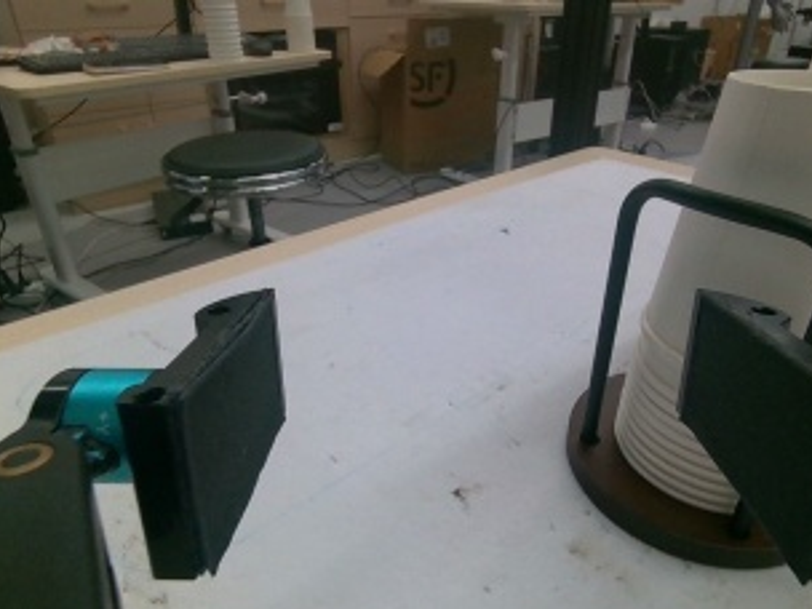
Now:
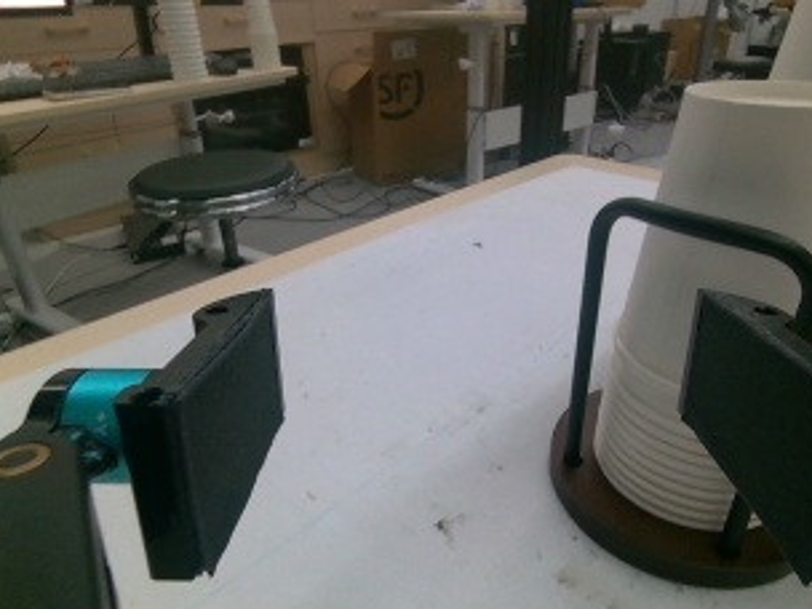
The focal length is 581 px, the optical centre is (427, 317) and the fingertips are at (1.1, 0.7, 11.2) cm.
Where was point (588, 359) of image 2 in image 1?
[609, 346]
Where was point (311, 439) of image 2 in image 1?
[335, 406]
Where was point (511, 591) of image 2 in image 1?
[523, 557]
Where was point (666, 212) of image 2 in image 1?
[698, 193]
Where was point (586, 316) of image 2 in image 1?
[609, 305]
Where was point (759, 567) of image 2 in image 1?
[768, 549]
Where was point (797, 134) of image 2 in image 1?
out of view
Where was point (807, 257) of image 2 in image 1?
out of view
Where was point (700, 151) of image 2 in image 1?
[738, 137]
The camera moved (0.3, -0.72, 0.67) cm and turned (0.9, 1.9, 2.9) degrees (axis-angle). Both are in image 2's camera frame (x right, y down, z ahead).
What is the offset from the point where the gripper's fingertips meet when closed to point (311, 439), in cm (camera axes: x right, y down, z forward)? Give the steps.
Match in image 1: (335, 406)
Lens distortion: small
With the camera's turn undone = (335, 406) rotated by (-0.9, -1.9, -2.9) degrees = (320, 421)
Shift in y = 421 - 439 = -18 px
Pixels from centre = 421 - 317 = 104 px
Depth = (focal length * move down - pixels from centre * move ahead) / shift = (581 * (-0.72) - 104 * 0.67) / (-18) = (-418.32 - 69.68) / (-18) = -488 / (-18) = 27.1 cm
Right of the camera = (x - centre x) * depth / focal length = (311 - 427) * 27.1 / 581 = -5.4 cm
Down from the camera = (y - centre y) * depth / focal length = (439 - 317) * 27.1 / 581 = 5.7 cm
Offset = (right, down, depth) - fingertips = (-5.4, 5.7, 27.1) - (1.1, 0.7, 11.2) = (-6.5, 5.0, 15.9) cm
Would closing now pinch that exact spot? no
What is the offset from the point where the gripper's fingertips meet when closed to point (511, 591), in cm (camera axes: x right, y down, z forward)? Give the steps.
Match in image 1: (523, 557)
Lens distortion: small
With the camera's turn undone = (523, 557) rotated by (-0.9, -1.9, -2.9) degrees = (516, 562)
Shift in y = 562 - 591 = -29 px
Pixels from centre = 562 - 317 = 245 px
Depth = (focal length * move down - pixels from centre * move ahead) / shift = (581 * (-0.72) - 245 * 0.67) / (-29) = (-418.32 - 164.15) / (-29) = -582.47 / (-29) = 20.1 cm
Right of the camera = (x - centre x) * depth / focal length = (511 - 427) * 20.1 / 581 = 2.9 cm
Down from the camera = (y - centre y) * depth / focal length = (591 - 317) * 20.1 / 581 = 9.5 cm
Offset = (right, down, depth) - fingertips = (2.9, 9.5, 20.1) - (1.1, 0.7, 11.2) = (1.8, 8.8, 8.9) cm
Would closing now pinch that exact spot? no
